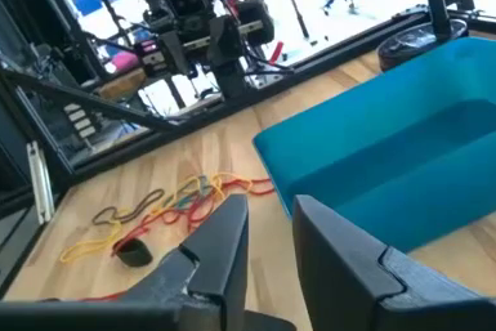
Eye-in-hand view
> How far is the teal-blue bin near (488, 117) displaced sideways from the gripper fingers in centimetres?
23.5 centimeters right
> what is distance of the teal-blue bin to the camera
Use centimetres.
41.0 centimeters
